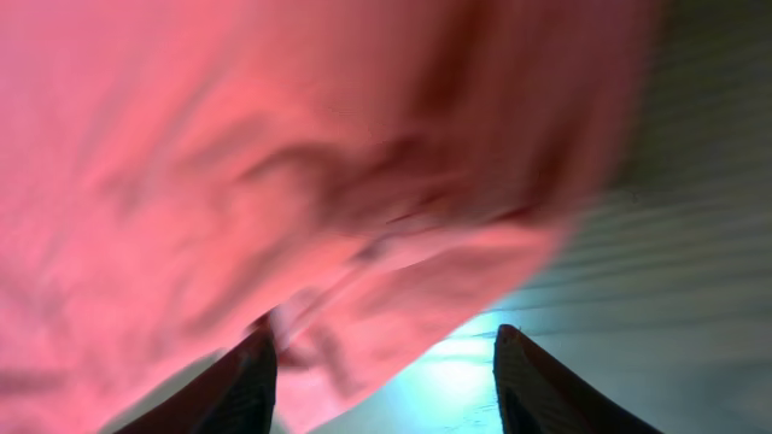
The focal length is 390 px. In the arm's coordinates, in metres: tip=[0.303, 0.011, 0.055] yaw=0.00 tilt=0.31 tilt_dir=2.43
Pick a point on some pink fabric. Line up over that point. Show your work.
Pink fabric: at (245, 134)
Where the gripper would land: (422, 264)
Offset right in the image ≈ -0.077 m
Offset up in the image ≈ 0.051 m
Image right, in the arm's axes = (cos(yaw), sin(yaw)) = (cos(0.00), sin(0.00)) = (1.000, 0.000)
Image up, in the arm's axes = (-sin(yaw), cos(yaw)) = (0.000, 1.000)
Move = offset right × image right + offset up × image up = -0.077 × (1.000, 0.000) + 0.051 × (0.000, 1.000) = (-0.077, 0.051) m
Target = tip + move = (0.303, 0.011) + (-0.077, 0.051) = (0.226, 0.062) m
Distance to move = √((-0.077)² + 0.051²) = 0.092 m
Already lined up (within 0.02 m)? 0.092 ≥ 0.02, so no
